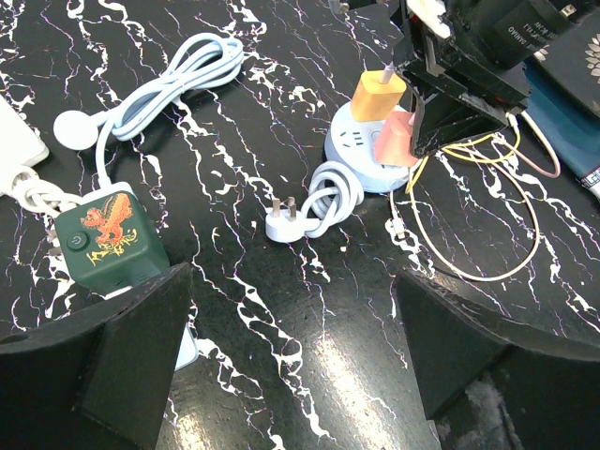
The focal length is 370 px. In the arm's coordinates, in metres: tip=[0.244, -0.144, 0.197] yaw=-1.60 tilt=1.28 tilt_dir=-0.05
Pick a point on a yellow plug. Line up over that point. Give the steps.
Yellow plug: pixel (376, 98)
Going straight down, the gripper lands at: (278, 335)
Offset right in the image: about 0.083 m
Offset up in the image: about 0.212 m
Image right, in the arm's axes = (cos(yaw), sin(yaw)) = (cos(-1.60), sin(-1.60)) = (-0.029, -1.000)
Image up, in the arm's axes = (-sin(yaw), cos(yaw)) = (1.000, -0.029)
Move = offset right * image right + offset up * image up = 0.083 * (-0.029, -1.000) + 0.212 * (1.000, -0.029) = (0.210, -0.089) m
Goal = tip + move = (0.244, -0.144) + (0.210, -0.089) = (0.454, -0.233) m
Distance to move = sqrt(0.210^2 + (-0.089)^2) = 0.228 m
Lined up before the move (within 0.02 m)? 0.228 >= 0.02, so no
